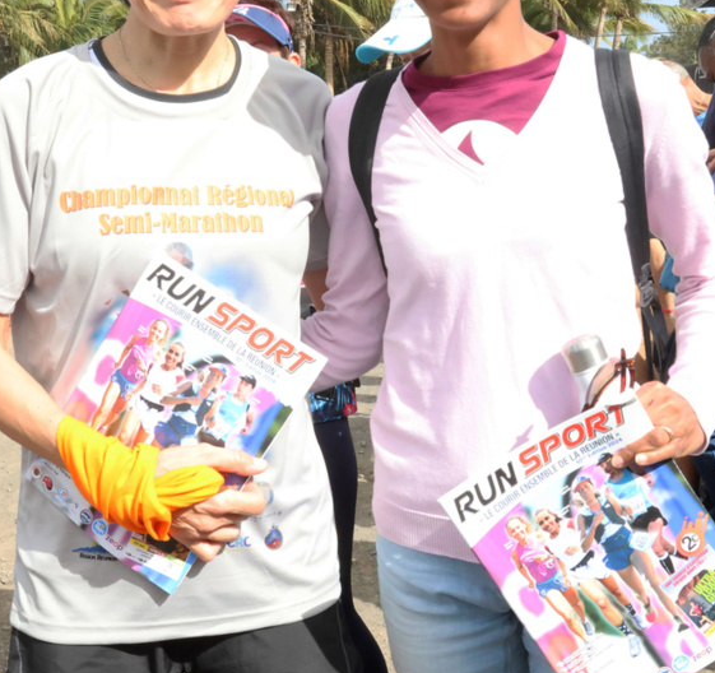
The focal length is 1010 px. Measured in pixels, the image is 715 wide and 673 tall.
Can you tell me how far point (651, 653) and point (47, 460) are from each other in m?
1.02

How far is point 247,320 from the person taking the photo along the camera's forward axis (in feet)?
5.18

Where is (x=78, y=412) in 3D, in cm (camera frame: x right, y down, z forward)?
(-46, 12, 164)

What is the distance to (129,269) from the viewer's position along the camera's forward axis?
163 centimetres

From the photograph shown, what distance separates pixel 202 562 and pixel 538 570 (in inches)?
22.1

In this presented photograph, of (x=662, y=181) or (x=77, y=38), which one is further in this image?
(x=77, y=38)

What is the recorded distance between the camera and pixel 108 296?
165cm

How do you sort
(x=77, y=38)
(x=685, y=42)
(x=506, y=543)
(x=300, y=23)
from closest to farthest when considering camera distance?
(x=506, y=543) → (x=300, y=23) → (x=77, y=38) → (x=685, y=42)

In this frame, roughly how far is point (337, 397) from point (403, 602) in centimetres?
95

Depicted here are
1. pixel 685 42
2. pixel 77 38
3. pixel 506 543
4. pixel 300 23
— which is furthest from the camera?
pixel 685 42

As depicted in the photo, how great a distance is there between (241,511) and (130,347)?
0.32 meters

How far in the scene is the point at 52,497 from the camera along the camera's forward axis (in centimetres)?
170

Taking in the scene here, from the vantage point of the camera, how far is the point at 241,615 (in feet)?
5.71

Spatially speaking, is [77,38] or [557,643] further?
[77,38]

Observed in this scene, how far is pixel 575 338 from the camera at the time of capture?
159 cm

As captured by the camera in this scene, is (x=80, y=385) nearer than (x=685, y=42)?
Yes

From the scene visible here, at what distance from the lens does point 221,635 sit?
1.76m

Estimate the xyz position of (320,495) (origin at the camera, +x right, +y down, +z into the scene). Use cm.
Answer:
(-7, 29, 186)

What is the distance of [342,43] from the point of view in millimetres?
30799

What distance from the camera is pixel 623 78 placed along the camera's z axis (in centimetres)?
166

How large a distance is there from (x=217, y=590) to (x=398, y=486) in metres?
0.36

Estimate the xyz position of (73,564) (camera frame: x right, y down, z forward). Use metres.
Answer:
(-0.48, 0.38, 1.71)

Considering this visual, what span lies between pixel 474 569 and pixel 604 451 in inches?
12.1
